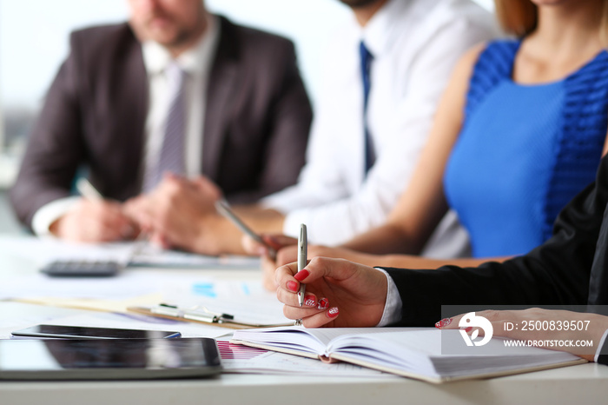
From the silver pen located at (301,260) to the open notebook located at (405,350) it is 16.0cm.
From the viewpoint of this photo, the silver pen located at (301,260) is 90.1cm away.
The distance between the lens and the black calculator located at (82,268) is 132.2cm.
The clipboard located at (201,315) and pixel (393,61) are 89.8cm apart.
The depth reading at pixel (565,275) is 101.2cm.
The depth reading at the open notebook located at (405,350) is 78.0cm.
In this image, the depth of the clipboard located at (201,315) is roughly 97.9cm.
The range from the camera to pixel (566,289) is 100.8cm.
